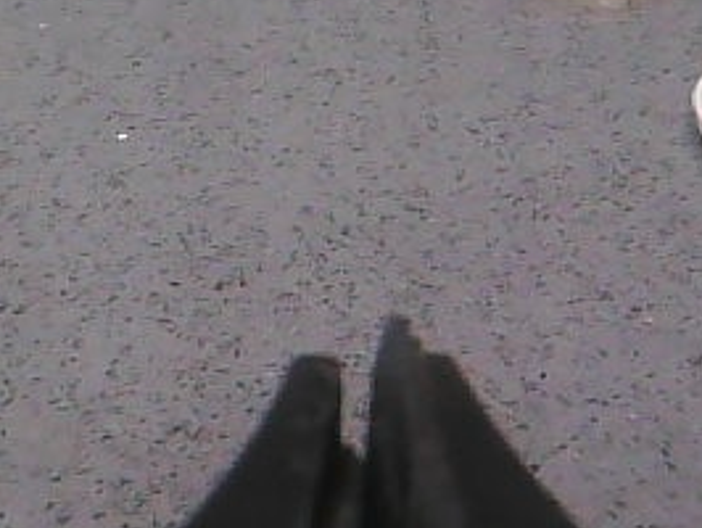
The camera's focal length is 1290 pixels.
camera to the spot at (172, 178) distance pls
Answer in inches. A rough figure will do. 17 inches
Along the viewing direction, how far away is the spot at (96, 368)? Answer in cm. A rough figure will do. 37 centimetres
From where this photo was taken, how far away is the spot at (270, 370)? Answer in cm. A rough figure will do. 36 centimetres
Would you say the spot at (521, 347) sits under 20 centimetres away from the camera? no
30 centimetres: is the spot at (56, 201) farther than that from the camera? yes
